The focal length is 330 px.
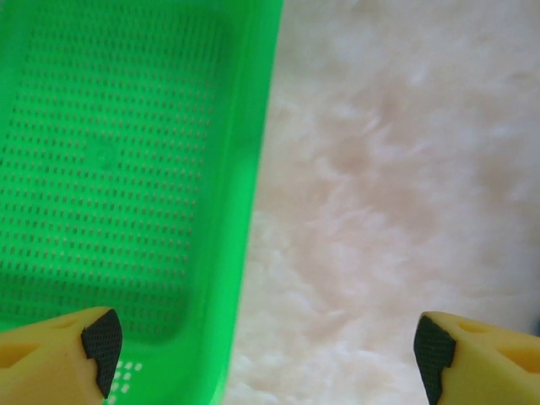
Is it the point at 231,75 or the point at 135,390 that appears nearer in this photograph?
the point at 135,390

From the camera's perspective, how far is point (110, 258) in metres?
0.27

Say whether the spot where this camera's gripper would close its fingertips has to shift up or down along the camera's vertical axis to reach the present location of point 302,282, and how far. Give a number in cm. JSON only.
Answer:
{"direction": "down", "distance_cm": 3.0}

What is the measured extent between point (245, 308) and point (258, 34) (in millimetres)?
203

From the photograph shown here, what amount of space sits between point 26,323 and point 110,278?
73mm

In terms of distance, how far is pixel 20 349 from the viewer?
72 mm

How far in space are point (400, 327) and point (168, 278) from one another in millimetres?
197

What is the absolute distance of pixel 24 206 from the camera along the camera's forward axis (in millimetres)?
273

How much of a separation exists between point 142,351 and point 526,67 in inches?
16.60

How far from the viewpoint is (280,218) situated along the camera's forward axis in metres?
0.28

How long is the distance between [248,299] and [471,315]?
0.19 metres

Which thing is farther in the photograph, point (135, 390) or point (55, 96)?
point (55, 96)

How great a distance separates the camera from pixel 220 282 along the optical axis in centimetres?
18.0

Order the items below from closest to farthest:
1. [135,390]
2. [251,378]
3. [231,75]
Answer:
[135,390] < [251,378] < [231,75]

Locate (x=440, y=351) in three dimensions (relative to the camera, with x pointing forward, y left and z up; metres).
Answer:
(0.083, -0.044, -0.037)

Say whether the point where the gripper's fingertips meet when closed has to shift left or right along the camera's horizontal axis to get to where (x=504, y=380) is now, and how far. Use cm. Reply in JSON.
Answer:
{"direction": "right", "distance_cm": 4.4}

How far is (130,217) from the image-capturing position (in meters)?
0.28

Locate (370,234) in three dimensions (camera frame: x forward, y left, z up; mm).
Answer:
(285, -91, -25)

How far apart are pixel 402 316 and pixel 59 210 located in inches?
11.84

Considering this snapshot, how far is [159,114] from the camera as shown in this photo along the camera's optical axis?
0.28 metres

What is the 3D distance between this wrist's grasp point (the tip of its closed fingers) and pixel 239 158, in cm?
11.5

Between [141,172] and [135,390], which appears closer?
[135,390]

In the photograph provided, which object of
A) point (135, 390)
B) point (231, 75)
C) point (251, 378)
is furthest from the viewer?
point (231, 75)

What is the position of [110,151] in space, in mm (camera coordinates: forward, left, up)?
(279, 130, 45)

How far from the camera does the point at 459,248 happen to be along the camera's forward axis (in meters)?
0.29

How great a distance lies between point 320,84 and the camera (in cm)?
29.8

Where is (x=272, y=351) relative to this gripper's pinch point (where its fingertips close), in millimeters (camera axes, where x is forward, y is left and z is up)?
(178, -6, -86)
